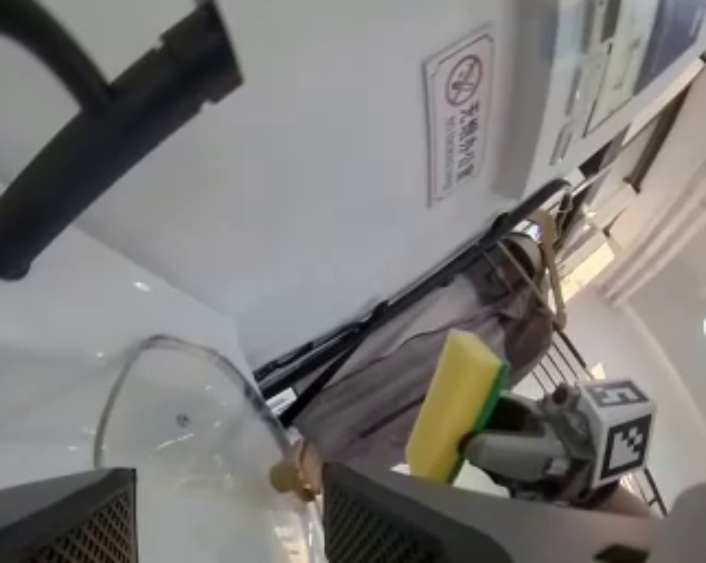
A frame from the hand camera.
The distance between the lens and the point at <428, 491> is 72 millimetres.
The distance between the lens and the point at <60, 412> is 180 millimetres.
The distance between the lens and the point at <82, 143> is 118 millimetres.
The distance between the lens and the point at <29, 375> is 140 millimetres.
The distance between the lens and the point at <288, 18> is 230 millimetres.
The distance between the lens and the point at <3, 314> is 119 millimetres.
